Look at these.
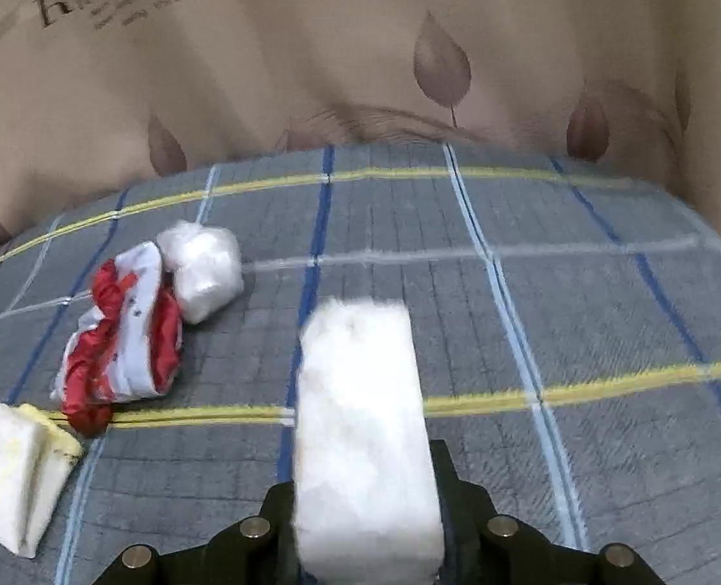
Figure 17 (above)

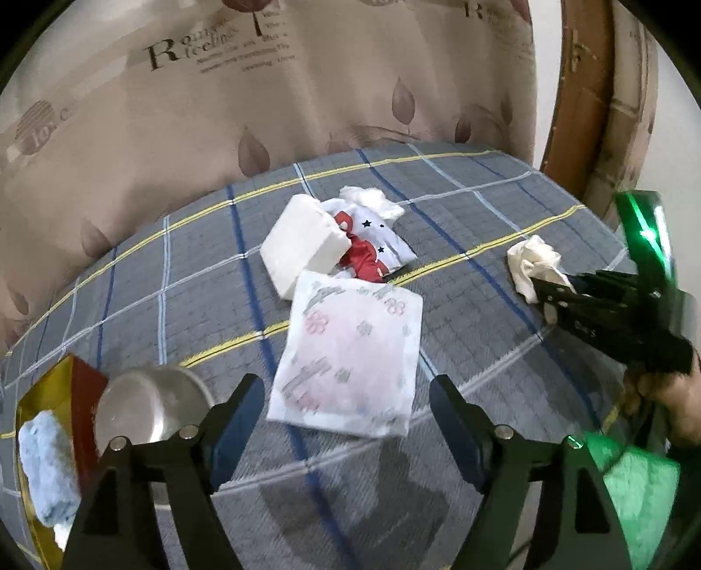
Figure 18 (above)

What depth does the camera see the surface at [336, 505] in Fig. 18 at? 0.131 meters
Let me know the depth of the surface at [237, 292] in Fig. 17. 0.220 meters
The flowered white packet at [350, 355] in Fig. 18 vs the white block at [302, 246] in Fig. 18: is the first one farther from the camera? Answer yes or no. no
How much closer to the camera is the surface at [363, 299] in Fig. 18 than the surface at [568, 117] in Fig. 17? 0.164 meters
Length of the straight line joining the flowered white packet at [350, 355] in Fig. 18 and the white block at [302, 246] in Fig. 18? 0.096 meters
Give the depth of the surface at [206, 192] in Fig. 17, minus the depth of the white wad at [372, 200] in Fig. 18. 0.064 meters
